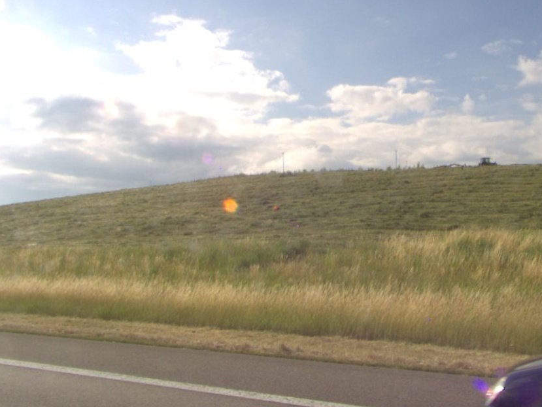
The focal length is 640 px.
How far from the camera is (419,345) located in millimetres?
12302

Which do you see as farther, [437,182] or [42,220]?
[42,220]

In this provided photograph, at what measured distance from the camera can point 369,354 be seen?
33.8ft

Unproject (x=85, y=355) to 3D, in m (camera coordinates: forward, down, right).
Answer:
(10.99, 2.46, -3.06)

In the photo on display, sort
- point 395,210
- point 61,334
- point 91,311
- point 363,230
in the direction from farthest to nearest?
1. point 395,210
2. point 363,230
3. point 91,311
4. point 61,334

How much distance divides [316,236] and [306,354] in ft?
101

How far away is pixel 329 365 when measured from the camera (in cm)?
975

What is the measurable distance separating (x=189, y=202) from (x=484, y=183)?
3675cm

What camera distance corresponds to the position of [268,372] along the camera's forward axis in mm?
9082

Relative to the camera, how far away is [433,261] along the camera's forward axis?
27.2 metres

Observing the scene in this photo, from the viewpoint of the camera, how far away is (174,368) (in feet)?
31.2

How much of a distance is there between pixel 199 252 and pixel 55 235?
1090 inches

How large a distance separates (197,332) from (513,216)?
31.0m

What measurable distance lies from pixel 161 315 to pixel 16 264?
82.5 ft

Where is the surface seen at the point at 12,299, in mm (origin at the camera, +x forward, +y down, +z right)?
(21825, 3041, -8333)

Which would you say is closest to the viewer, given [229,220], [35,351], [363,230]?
[35,351]

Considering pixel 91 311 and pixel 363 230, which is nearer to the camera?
pixel 91 311

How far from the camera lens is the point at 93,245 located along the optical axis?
51787mm

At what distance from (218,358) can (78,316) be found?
975 cm

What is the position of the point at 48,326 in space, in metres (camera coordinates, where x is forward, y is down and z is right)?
(15.81, 2.85, -5.24)

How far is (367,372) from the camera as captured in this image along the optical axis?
9.02 metres

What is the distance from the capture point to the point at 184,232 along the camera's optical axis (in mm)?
52044

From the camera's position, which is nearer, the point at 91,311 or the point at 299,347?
the point at 299,347
